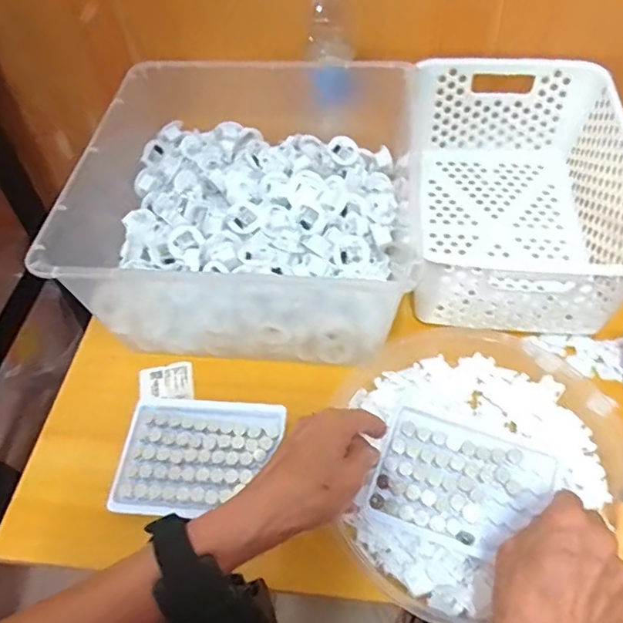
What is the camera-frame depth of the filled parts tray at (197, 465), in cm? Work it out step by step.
Edge pixels: (123, 447), (278, 445)
Physical size parallel to the image plane ≈ 12.8 cm
Apparent size = √((278 - 123)² + (447 - 445)²) = 155 px
Focal length ≈ 560 px
Distance = focal length × physical size / apparent size = 560 × 12.8 / 155 = 46.2 cm
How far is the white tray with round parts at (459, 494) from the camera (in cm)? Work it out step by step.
Edge pixels: (382, 449), (548, 504)
Physical size parallel to the image plane ≈ 13.3 cm
Apparent size = √((548 - 382)² + (504 - 449)²) = 175 px
Distance = focal length × physical size / apparent size = 560 × 13.3 / 175 = 42.6 cm
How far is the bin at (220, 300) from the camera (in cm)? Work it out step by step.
Edge pixels: (25, 255), (414, 255)
Physical size parallel to the image plane ≈ 39.8 cm
Apparent size = 414 - 25 = 389 px
Distance = focal length × physical size / apparent size = 560 × 39.8 / 389 = 57.3 cm
